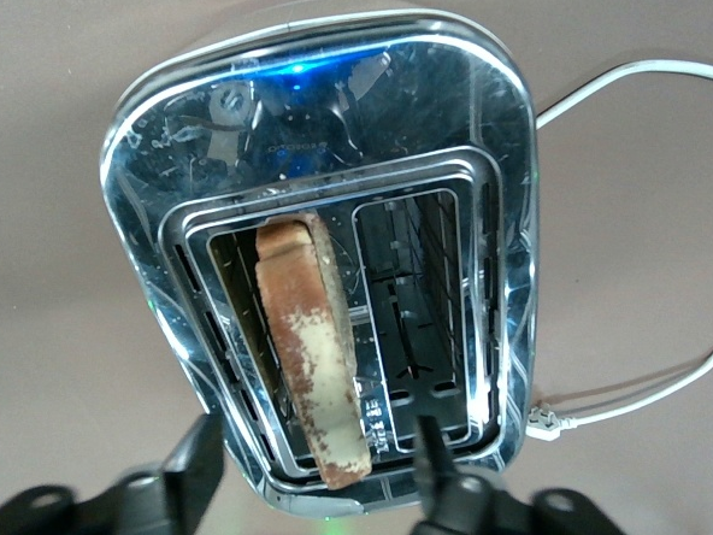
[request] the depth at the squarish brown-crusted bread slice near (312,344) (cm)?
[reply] 14.6
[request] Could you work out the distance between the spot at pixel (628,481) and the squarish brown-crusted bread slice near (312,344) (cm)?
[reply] 63.7
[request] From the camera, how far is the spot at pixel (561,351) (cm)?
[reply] 46.0
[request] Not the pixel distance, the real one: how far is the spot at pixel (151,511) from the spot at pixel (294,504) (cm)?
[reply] 16.4
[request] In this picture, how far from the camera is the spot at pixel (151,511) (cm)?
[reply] 10.2
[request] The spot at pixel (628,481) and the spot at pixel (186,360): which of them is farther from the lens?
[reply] spot at pixel (628,481)
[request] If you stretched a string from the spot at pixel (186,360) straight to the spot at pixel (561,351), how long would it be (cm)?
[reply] 38.5
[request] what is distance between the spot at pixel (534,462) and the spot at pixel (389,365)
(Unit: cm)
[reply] 39.8
